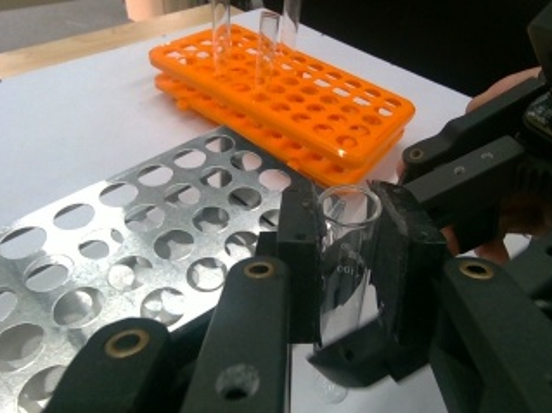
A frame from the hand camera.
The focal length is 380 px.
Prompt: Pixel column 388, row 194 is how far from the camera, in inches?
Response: 3.9

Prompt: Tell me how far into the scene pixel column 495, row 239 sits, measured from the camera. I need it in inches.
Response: 6.0

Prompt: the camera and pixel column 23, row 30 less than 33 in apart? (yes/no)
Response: No

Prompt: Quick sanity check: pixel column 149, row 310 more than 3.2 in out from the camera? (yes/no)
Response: Yes

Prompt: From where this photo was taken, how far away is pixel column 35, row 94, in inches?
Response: 15.4

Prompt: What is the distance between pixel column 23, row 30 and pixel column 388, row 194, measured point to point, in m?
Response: 2.405

